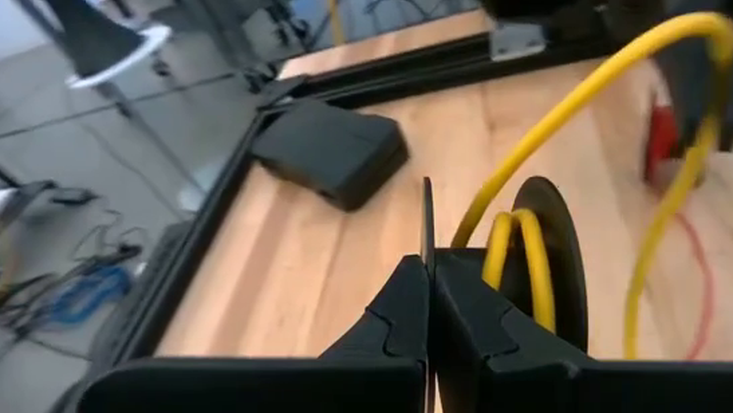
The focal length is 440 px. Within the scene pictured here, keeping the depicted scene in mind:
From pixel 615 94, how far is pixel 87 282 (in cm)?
201.9

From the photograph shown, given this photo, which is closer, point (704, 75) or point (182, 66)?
point (704, 75)

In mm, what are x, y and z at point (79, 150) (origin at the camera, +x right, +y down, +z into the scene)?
(-1864, -364, 2900)

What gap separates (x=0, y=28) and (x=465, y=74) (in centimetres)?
568.0

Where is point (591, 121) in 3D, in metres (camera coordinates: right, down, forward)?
(0.191, -0.072, 0.356)

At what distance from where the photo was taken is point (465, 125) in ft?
1.366

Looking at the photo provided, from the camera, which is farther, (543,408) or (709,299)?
(709,299)

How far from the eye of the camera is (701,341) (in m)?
0.220

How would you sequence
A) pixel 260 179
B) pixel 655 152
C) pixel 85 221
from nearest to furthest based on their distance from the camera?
1. pixel 655 152
2. pixel 260 179
3. pixel 85 221

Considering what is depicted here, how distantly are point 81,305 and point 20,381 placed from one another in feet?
0.958

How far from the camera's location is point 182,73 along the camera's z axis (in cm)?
324.8

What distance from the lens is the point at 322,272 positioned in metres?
0.356

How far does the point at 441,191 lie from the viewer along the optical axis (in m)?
0.368

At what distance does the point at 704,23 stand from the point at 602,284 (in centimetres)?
19.8

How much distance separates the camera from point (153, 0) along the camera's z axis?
3.211 metres

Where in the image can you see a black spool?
[568,274]

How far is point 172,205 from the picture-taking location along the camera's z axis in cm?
200.0

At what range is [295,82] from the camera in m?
0.563
